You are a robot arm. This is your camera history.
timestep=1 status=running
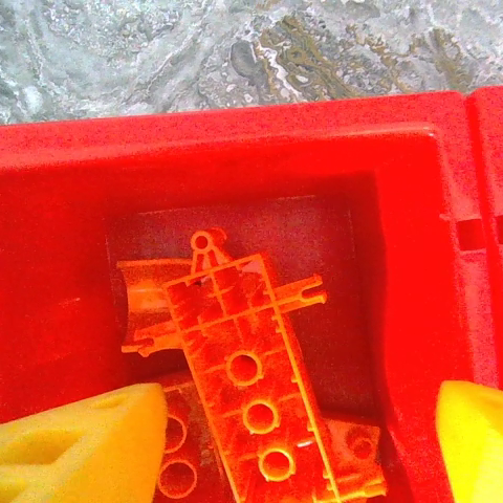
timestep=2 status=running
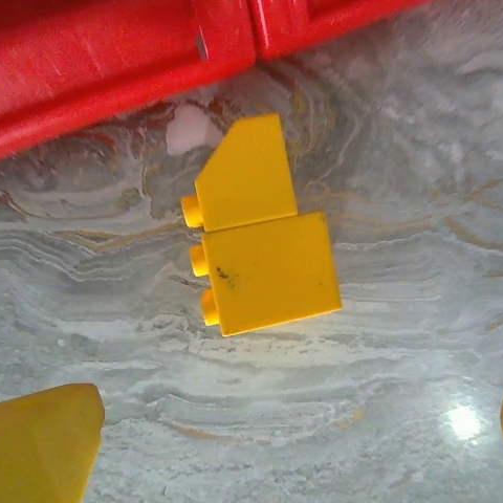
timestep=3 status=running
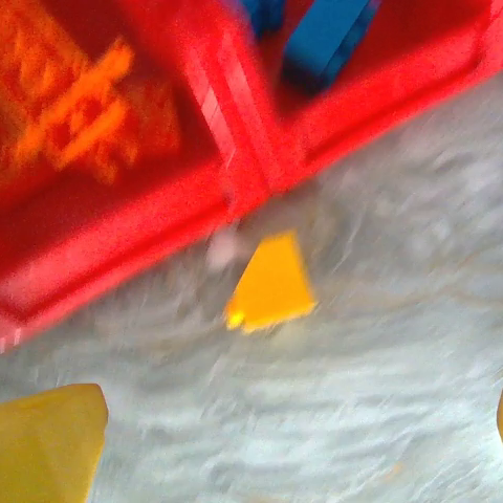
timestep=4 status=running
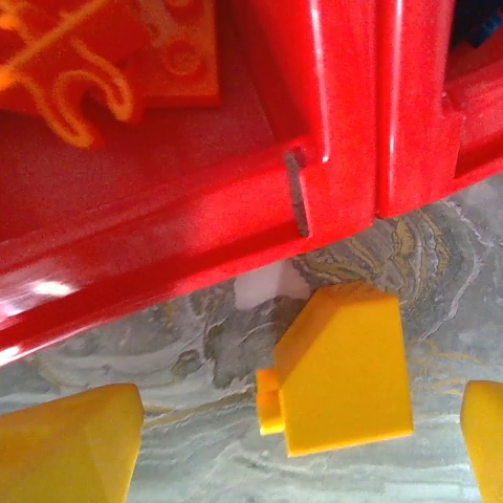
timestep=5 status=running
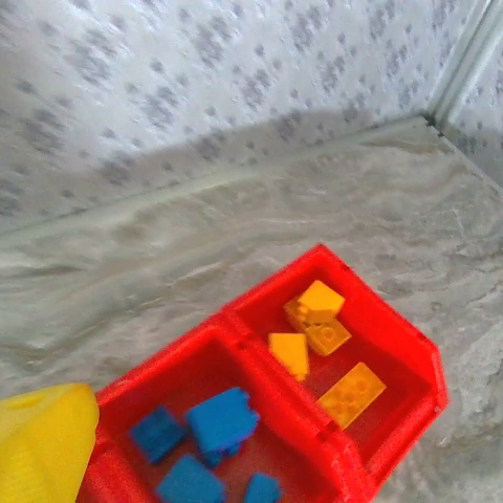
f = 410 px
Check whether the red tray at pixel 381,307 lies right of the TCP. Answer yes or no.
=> yes
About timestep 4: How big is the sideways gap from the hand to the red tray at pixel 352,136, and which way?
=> 0.8 cm right
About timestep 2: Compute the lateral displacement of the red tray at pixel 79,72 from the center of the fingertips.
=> 6.0 cm left
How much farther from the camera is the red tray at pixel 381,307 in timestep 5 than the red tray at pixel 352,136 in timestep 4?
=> 29.2 cm
